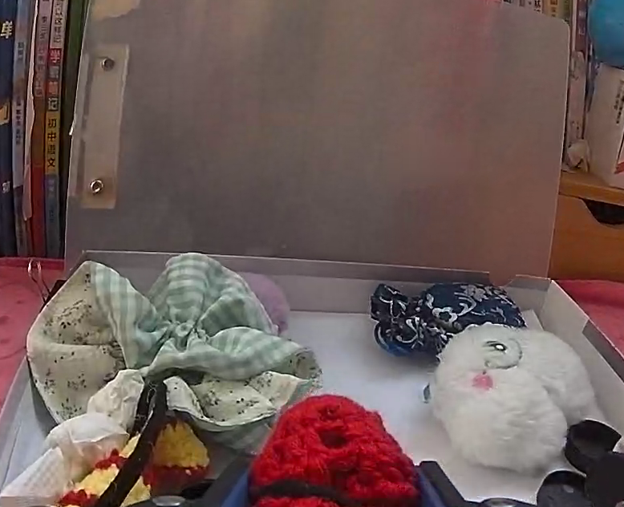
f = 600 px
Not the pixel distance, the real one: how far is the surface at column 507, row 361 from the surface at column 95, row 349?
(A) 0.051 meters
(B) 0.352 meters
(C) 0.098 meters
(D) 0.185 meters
(D)
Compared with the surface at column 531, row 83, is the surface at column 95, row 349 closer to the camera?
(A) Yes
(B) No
(A)
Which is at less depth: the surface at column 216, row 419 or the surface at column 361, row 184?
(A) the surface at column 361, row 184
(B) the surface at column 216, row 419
(B)
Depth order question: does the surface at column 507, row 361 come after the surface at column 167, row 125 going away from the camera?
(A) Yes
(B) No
(B)
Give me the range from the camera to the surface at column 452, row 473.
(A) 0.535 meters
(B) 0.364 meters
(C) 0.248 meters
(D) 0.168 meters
(C)
